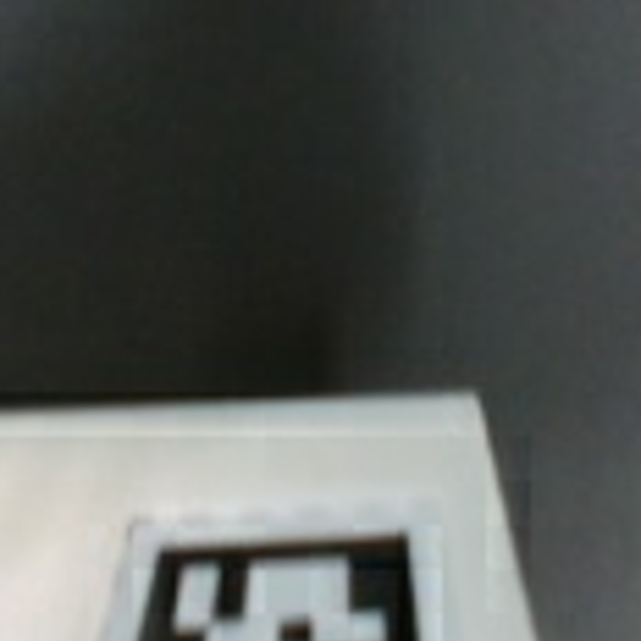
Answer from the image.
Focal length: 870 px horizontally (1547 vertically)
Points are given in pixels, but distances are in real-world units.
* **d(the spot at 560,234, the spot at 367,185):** 2.3cm
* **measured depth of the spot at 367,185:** 10.0cm
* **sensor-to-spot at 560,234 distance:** 10.1cm
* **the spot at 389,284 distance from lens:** 10.2cm
